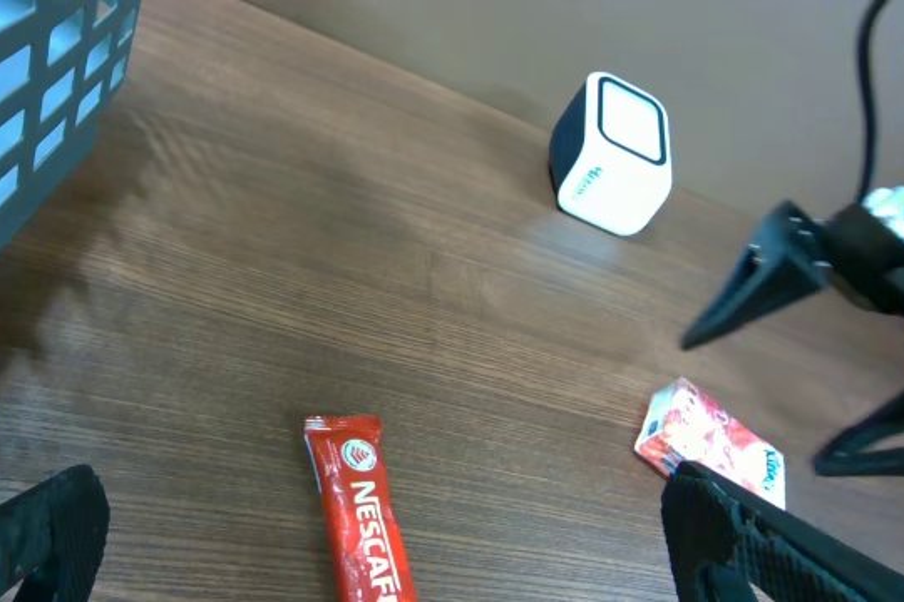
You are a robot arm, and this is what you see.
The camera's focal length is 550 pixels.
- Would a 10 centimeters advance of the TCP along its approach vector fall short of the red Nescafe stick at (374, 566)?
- no
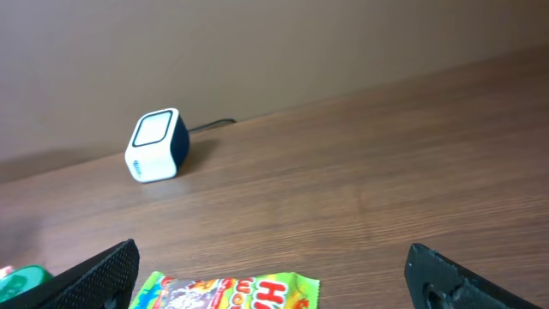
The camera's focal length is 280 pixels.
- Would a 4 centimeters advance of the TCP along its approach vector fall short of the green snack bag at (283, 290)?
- yes
